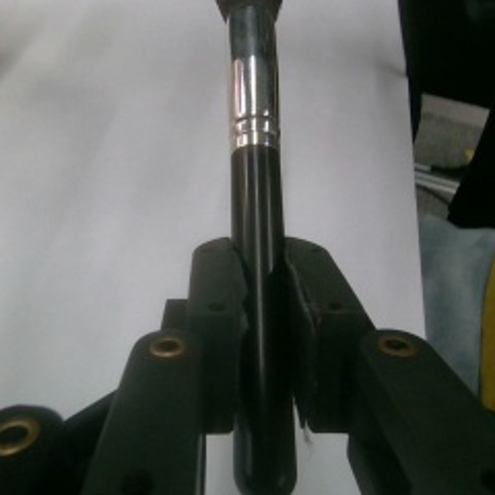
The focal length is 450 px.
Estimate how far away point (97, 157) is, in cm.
24.2
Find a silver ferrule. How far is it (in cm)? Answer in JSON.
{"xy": [252, 23], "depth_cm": 10.4}
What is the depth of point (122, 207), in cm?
22.6
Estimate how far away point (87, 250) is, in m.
0.21
